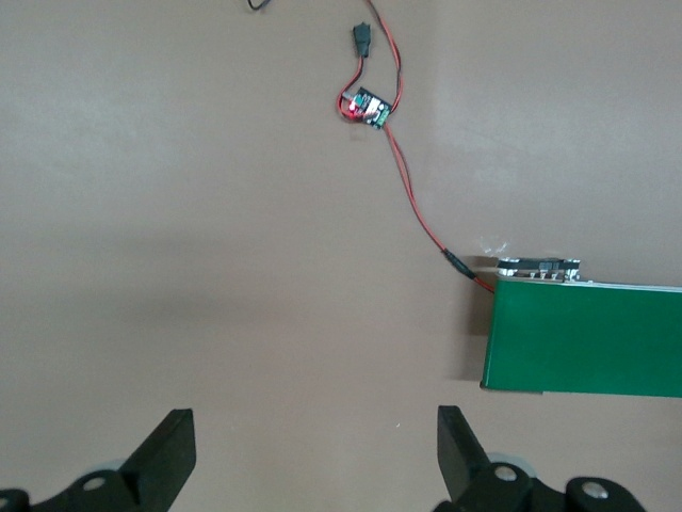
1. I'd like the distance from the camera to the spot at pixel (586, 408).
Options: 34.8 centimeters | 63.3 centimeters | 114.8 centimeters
63.3 centimeters
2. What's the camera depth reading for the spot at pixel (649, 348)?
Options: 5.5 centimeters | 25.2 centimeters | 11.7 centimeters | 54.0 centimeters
54.0 centimeters
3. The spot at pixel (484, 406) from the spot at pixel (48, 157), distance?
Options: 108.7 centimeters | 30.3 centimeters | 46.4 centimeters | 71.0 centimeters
71.0 centimeters
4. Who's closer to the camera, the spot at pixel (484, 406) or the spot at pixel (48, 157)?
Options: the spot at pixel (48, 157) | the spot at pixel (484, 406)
the spot at pixel (48, 157)
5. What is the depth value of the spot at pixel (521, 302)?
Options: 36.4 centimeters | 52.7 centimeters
52.7 centimeters
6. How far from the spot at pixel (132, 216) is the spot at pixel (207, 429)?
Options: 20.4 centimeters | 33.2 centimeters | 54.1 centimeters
33.2 centimeters
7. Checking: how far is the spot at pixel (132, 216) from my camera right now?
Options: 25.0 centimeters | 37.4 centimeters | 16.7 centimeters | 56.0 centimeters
56.0 centimeters
